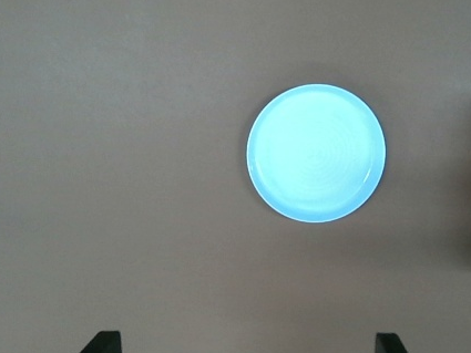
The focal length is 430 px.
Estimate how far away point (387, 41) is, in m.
0.57
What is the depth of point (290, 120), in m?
0.58
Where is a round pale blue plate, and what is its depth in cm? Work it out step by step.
Location: (317, 139)
Edge pixels: (247, 153), (385, 153)
Size in the image = 385 - 247 = 138 px
True size ≈ 18.5 cm
Depth = focal length × true size / size in the image = 430 × 18.5 / 138 = 57.6 cm
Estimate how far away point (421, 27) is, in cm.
56.6
